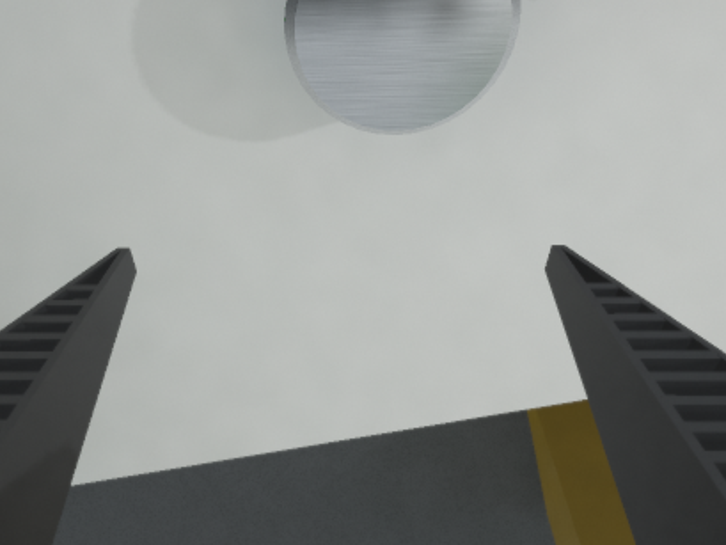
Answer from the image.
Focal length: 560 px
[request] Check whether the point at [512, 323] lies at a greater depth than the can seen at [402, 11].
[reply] Yes
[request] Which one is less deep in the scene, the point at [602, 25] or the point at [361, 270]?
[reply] point at [602, 25]
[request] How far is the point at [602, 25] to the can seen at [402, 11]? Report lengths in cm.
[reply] 9.5
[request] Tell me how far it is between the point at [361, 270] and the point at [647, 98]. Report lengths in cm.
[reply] 16.2
